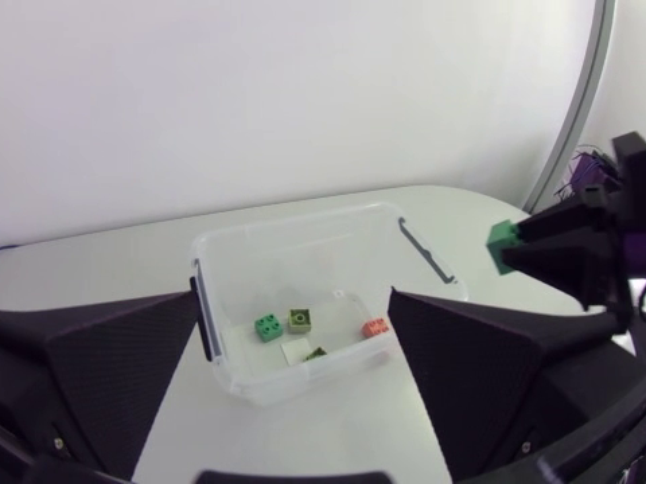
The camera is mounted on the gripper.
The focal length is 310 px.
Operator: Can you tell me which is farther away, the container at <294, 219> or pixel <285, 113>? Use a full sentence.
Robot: Of the pair the container at <294, 219> and pixel <285, 113>, the one farther out is pixel <285, 113>.
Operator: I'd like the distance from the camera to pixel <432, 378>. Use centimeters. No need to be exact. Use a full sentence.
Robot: Pixel <432, 378> has a depth from the camera of 8 cm.
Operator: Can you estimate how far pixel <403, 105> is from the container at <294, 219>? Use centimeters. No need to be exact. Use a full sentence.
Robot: The segment joining the container at <294, 219> and pixel <403, 105> has a length of 46 cm.
